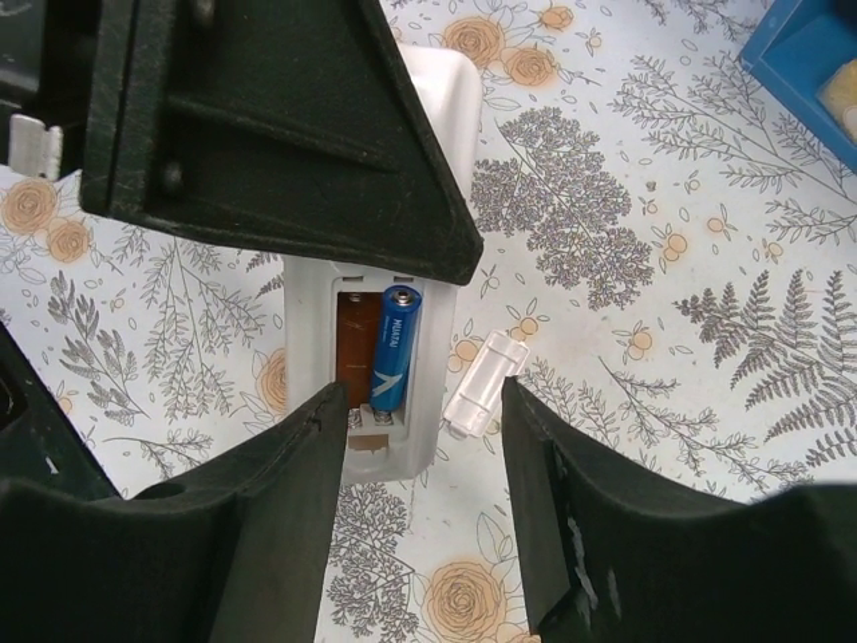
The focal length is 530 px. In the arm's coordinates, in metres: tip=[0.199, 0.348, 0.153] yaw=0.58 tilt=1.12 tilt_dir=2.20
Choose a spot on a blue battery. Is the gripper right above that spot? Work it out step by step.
Blue battery: at (397, 328)
Going straight down, the gripper lands at: (427, 398)
Error right in the picture: about -0.005 m
Error up in the picture: about 0.015 m
Picture right, in the arm's axes = (cos(yaw), sin(yaw)) = (cos(0.58), sin(0.58)) = (0.836, 0.548)
Picture up, in the arm's axes = (-sin(yaw), cos(yaw)) = (-0.548, 0.836)
Move = error right * picture right + error up * picture up = -0.005 * (0.836, 0.548) + 0.015 * (-0.548, 0.836) = (-0.012, 0.010) m
Target = tip + move = (0.199, 0.348) + (-0.012, 0.010) = (0.187, 0.358) m
Length of the move = sqrt((-0.012)^2 + 0.010^2) = 0.016 m
Lined up (within 0.02 m)? 0.016 < 0.02, so yes
